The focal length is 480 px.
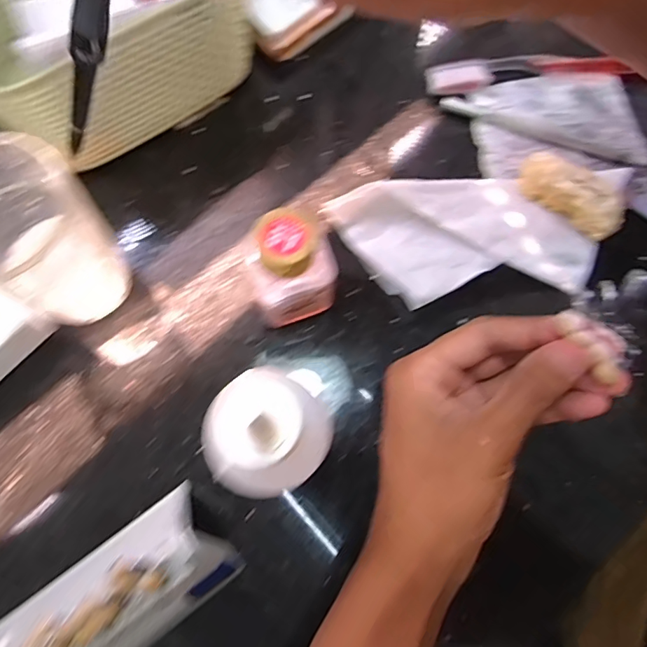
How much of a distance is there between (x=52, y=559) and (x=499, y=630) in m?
0.425

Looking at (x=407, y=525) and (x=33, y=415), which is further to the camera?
(x=33, y=415)

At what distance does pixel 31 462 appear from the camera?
0.257 metres

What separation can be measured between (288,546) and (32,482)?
0.141 m

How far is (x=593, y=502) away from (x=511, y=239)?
36.5 cm

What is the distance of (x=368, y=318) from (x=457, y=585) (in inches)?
5.67

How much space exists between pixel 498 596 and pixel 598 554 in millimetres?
110

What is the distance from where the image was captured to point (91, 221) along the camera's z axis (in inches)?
9.57

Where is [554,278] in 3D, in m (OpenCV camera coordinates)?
(0.140, -0.027, 0.287)

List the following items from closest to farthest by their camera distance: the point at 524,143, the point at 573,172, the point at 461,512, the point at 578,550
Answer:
1. the point at 461,512
2. the point at 573,172
3. the point at 524,143
4. the point at 578,550

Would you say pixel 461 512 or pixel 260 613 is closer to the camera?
pixel 461 512

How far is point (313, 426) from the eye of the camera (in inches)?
7.32

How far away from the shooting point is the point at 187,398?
27.0cm

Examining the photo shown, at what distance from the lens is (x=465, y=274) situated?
28.5cm

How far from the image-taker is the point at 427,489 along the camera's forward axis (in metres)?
0.196

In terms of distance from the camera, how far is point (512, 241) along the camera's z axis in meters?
0.291

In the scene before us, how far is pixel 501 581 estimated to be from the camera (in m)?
0.486

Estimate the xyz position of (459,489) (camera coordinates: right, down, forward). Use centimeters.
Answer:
(5.5, 6.7, 19.2)

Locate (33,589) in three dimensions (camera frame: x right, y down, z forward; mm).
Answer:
(-145, 134, 239)

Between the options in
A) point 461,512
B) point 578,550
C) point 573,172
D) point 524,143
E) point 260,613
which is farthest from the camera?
point 578,550

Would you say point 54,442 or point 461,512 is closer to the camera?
point 461,512

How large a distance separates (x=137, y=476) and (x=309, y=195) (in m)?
0.194

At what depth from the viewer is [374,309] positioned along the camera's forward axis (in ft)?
0.941
